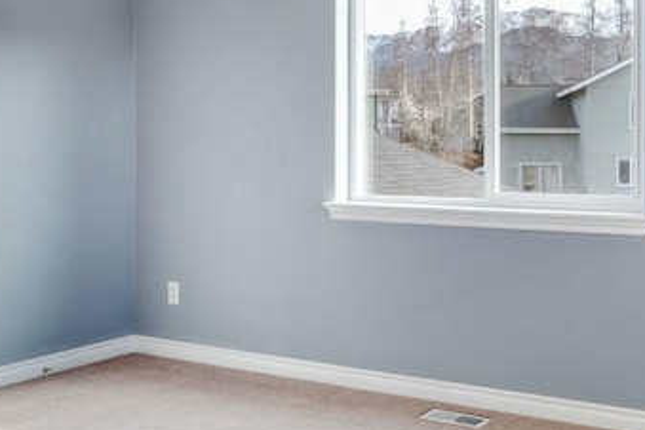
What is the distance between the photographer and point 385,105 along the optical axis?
411 centimetres

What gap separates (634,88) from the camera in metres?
3.31

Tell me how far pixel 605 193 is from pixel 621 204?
0.09 meters

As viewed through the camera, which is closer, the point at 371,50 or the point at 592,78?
the point at 592,78

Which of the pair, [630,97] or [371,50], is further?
[371,50]

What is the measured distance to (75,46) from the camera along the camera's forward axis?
452 centimetres

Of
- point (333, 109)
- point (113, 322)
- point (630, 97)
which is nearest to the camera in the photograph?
point (630, 97)

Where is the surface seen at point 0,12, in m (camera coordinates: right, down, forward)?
(-1.50, -0.96, 4.19)

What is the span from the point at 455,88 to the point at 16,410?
2.37 meters

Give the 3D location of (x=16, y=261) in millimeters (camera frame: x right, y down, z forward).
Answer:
(-1461, 217, 4353)

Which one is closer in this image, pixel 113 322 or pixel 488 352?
pixel 488 352

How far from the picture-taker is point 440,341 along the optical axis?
12.5 ft

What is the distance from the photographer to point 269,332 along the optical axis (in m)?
4.39

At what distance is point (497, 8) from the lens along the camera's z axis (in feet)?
12.0

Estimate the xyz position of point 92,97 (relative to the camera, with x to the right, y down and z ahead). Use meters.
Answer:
(-1.19, -0.62, 4.63)

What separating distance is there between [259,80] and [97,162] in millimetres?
1010

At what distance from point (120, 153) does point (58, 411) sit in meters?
1.51

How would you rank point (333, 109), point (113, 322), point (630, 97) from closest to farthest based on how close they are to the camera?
point (630, 97) < point (333, 109) < point (113, 322)

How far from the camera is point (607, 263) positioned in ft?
10.9

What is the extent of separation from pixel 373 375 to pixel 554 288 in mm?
1000

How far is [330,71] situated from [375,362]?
54.8 inches

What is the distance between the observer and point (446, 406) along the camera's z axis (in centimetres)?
375

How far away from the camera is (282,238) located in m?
4.31
